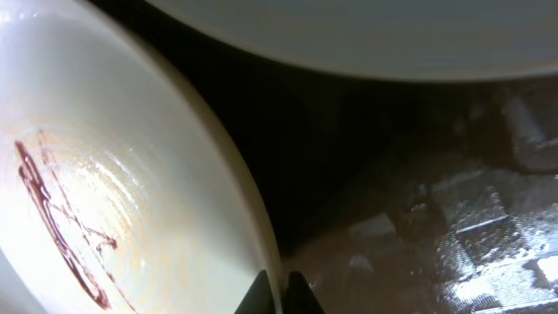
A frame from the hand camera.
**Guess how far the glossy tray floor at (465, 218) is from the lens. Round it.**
0.08 meters

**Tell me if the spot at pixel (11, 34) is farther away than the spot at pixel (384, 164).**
yes

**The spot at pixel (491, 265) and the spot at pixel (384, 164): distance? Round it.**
0.04 meters

